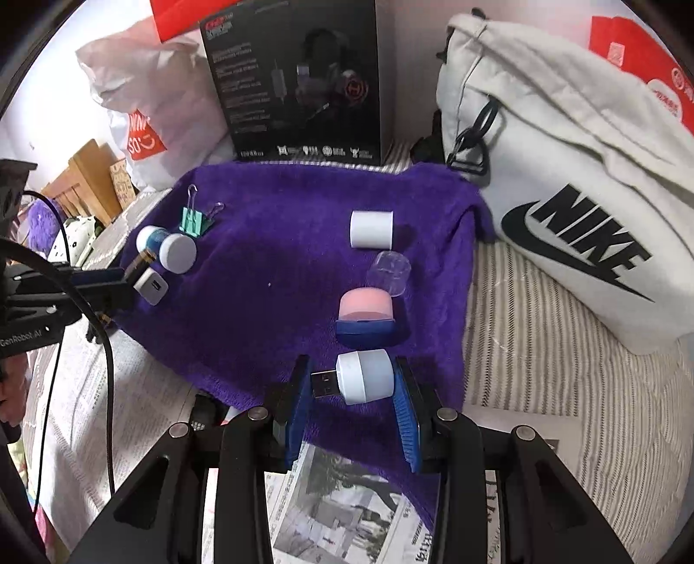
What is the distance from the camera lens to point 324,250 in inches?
8.42

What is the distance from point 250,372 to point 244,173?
0.21 m

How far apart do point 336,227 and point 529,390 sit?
0.20 meters

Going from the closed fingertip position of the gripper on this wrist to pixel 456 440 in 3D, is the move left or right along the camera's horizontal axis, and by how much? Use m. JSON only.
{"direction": "right", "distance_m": 0.028}

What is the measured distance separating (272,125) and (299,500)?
36.7 cm

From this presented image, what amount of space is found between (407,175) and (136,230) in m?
0.29

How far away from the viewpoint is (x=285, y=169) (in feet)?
0.79

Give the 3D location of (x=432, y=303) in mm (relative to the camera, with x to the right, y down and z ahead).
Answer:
(54, 5, 175)

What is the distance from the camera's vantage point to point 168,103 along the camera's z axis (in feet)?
0.66

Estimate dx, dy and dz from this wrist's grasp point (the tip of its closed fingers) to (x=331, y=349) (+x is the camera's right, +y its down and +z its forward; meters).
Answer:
(-0.015, -0.002, 0.038)

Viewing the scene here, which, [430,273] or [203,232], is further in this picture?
[203,232]

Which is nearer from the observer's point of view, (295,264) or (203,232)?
(295,264)

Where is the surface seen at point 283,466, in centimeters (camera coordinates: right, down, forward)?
(-1.9, 4.7, 6.1)

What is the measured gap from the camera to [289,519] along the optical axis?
112 millimetres

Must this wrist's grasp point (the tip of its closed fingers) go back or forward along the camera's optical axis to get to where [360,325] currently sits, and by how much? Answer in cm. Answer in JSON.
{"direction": "forward", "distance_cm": 2.6}

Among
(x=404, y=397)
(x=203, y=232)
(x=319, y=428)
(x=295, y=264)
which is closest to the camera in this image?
(x=404, y=397)

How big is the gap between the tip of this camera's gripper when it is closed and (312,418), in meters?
0.04

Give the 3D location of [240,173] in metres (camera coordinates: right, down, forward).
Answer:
(-0.125, -0.135, 0.257)

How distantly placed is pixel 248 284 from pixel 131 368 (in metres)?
0.14

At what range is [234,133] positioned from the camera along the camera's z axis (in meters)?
0.29

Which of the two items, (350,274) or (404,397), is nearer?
(404,397)

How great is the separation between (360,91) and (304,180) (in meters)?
0.11

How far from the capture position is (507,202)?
169 millimetres

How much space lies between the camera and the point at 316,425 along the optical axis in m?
0.14

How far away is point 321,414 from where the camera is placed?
0.468ft

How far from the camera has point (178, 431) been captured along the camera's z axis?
6.1cm

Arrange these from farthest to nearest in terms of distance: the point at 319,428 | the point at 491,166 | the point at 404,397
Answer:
the point at 491,166 → the point at 319,428 → the point at 404,397
